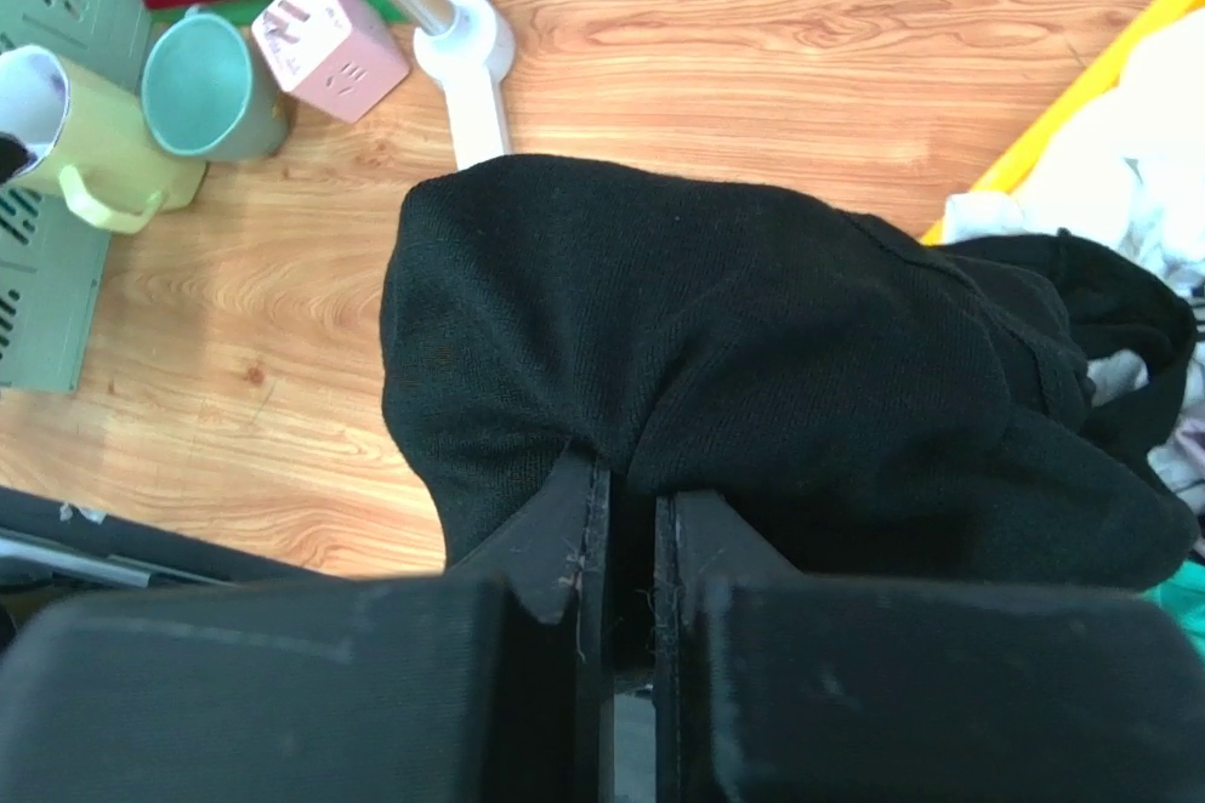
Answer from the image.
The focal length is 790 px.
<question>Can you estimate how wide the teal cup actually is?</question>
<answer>3.9 inches</answer>
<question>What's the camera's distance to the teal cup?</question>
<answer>I'd say 21.3 inches.</answer>
